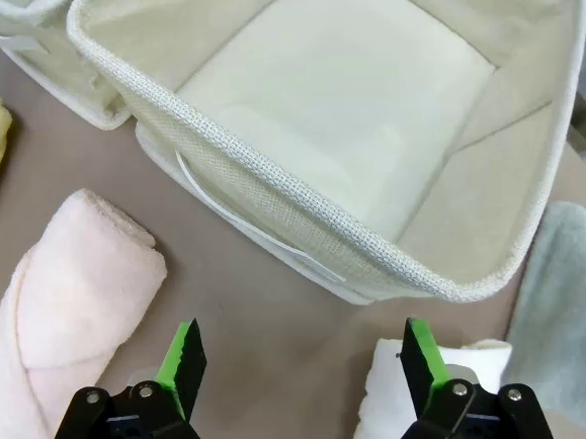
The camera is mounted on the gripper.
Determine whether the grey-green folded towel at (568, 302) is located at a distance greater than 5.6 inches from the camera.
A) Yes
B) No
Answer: A)
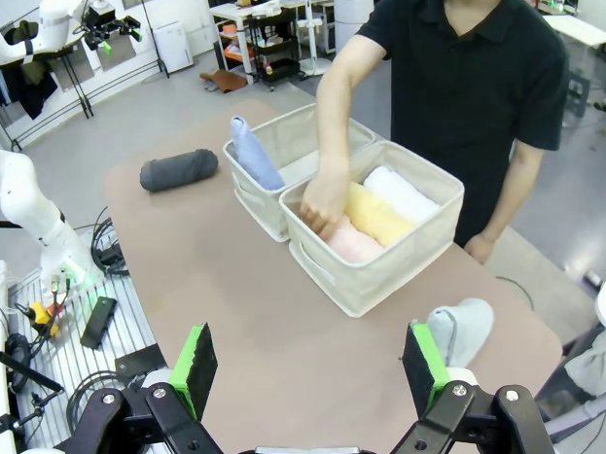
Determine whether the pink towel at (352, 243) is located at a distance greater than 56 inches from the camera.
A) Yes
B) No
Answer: B)
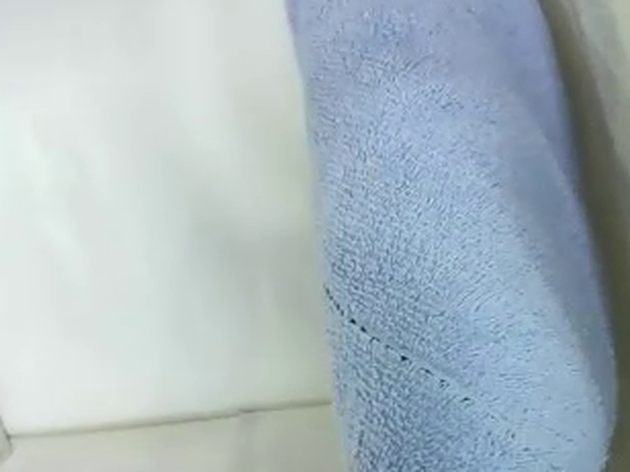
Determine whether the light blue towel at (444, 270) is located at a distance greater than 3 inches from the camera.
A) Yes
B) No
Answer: A)
